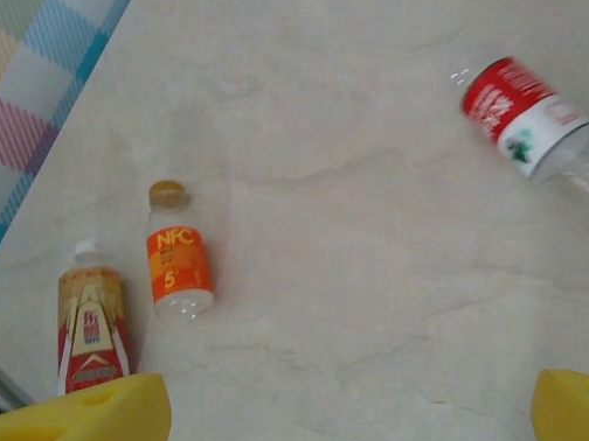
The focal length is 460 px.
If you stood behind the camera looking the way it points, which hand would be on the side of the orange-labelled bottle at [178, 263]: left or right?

left

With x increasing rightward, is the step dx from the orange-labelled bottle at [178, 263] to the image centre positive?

yes

